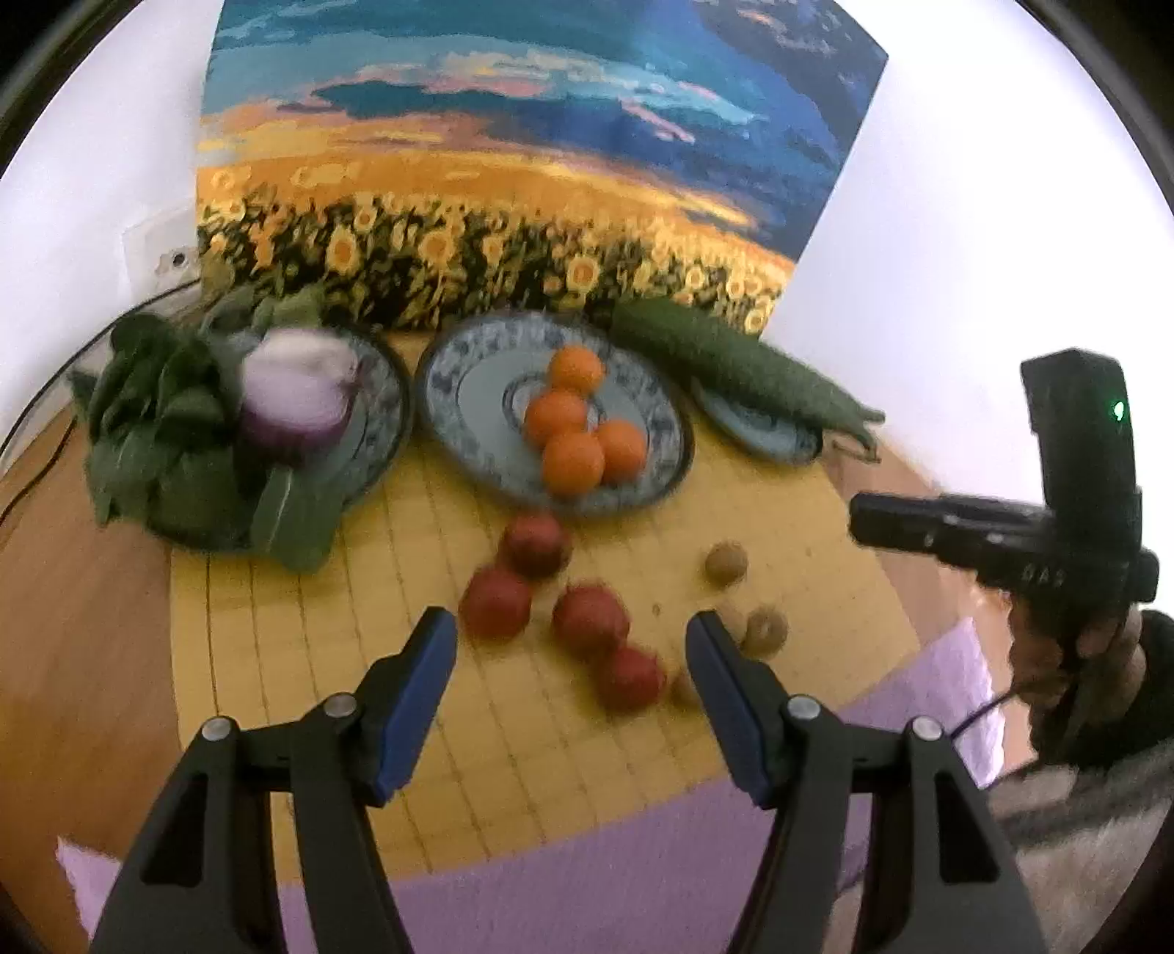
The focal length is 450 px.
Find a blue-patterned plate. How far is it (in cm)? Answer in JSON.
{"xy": [478, 376], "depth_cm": 27.3}
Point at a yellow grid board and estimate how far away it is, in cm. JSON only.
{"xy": [523, 763], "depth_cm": 16.1}
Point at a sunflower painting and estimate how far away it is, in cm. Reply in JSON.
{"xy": [442, 160], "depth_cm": 20.7}
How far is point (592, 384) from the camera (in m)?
0.267
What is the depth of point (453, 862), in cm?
12.7
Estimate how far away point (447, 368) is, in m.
0.261
